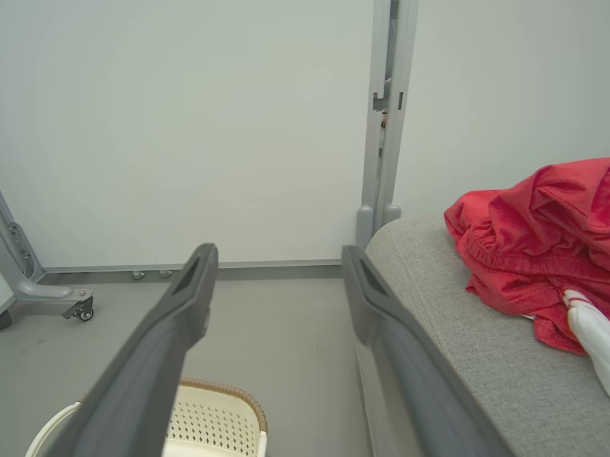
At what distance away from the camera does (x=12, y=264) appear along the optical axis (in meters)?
0.699

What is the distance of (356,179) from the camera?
76.8cm

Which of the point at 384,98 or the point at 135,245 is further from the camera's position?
the point at 135,245

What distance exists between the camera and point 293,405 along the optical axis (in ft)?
1.913

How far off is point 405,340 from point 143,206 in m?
0.827

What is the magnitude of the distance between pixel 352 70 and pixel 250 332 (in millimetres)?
627

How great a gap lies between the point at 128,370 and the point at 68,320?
95.1 centimetres

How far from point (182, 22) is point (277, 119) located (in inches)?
10.65

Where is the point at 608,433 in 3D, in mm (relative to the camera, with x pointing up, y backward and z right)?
(-135, -213, 199)

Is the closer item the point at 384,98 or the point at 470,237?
the point at 470,237

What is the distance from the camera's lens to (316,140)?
2.354ft

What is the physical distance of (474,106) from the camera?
0.699 m

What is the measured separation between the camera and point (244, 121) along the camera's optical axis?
0.686m

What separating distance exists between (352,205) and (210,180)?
361 millimetres

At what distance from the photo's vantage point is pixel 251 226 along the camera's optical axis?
81.2 cm

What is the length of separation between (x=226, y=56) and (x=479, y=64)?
0.515 meters

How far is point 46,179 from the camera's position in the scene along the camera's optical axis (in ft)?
2.351

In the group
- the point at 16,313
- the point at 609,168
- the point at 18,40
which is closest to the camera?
the point at 609,168

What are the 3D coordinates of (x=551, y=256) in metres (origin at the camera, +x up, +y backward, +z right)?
(-0.025, -0.295, 0.216)

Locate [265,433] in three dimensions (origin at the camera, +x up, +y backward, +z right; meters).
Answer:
(-0.261, -0.387, -0.050)

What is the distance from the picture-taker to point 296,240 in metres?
0.840

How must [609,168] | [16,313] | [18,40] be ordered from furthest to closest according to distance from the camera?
[16,313]
[18,40]
[609,168]

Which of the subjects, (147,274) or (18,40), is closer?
(18,40)
